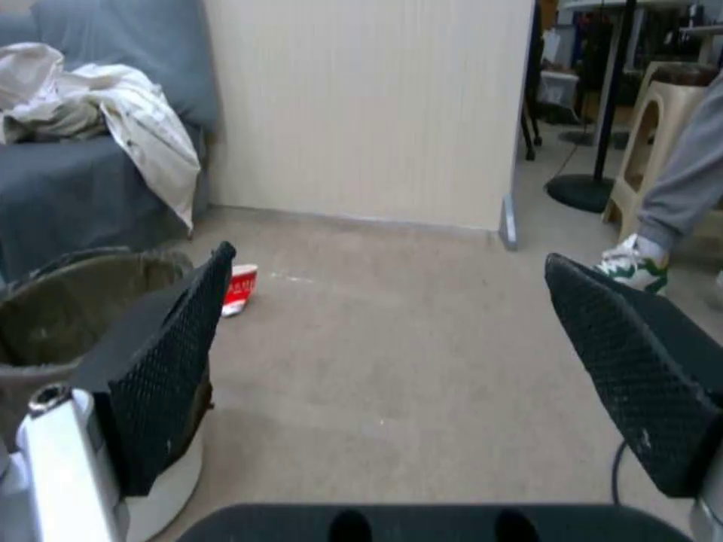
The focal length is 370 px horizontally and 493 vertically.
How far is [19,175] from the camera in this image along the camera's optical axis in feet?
2.71

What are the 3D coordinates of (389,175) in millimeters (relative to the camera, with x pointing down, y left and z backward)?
(-267, -98, -1389)

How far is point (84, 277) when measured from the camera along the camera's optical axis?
1.868 ft

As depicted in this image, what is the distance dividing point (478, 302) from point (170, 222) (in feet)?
3.38

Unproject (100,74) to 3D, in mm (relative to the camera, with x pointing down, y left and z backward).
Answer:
(-474, 853, -1181)

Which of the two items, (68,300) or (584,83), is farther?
(584,83)

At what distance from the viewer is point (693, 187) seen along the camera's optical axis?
0.89m

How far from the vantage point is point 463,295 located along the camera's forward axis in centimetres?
103.8

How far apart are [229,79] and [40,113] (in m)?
0.57

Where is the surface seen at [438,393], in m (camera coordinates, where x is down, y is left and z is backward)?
(0.188, -0.152, -0.745)

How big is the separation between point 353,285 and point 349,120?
1.735 feet

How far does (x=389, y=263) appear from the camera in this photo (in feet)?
3.87

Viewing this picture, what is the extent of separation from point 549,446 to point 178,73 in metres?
1.37

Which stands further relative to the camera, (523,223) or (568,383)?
(523,223)

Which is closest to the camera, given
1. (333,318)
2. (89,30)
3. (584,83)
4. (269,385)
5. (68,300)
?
(68,300)

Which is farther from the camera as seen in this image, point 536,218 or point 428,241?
point 536,218

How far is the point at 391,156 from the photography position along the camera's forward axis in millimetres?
1368

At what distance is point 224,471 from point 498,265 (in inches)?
36.01

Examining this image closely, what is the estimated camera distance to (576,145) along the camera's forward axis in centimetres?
256.5

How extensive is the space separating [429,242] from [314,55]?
644 millimetres

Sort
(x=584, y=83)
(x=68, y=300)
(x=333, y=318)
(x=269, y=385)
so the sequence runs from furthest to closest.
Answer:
(x=584, y=83) > (x=333, y=318) > (x=269, y=385) > (x=68, y=300)

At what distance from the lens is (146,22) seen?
1228mm

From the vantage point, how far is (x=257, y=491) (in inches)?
22.58
